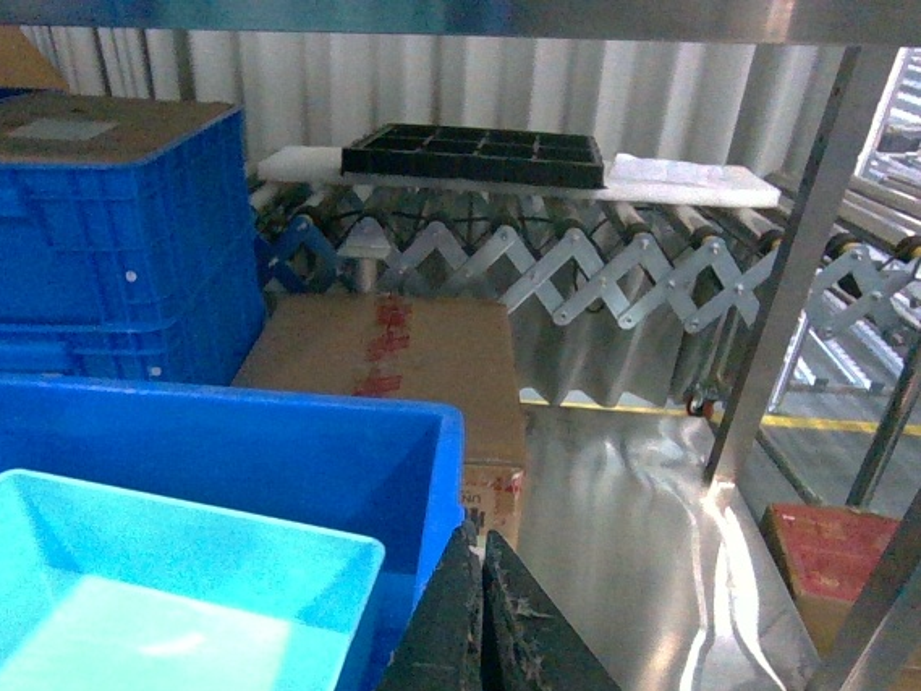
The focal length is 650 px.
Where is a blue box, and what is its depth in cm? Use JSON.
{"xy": [96, 630], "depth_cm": 50.2}
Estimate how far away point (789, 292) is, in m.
0.817
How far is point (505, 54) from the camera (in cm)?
147.7
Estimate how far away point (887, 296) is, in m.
1.055
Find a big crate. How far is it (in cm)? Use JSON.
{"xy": [52, 209], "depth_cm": 59.4}
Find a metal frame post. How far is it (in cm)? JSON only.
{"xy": [865, 65], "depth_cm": 68.5}
